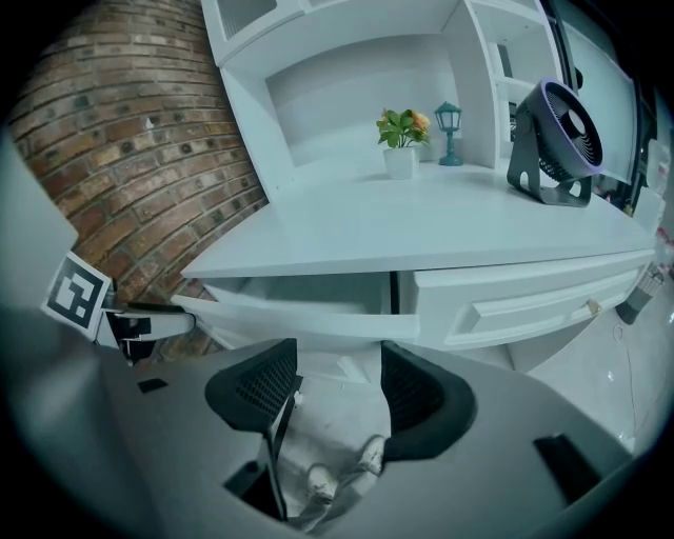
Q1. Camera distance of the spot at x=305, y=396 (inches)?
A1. 24.5 inches

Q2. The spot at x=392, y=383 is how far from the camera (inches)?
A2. 2.8 inches

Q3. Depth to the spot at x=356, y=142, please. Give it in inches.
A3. 22.8 inches

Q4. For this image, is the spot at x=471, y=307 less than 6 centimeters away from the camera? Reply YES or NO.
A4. NO

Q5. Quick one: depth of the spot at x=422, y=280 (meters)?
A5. 0.117 meters

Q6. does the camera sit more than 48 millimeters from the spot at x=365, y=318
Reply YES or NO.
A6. YES

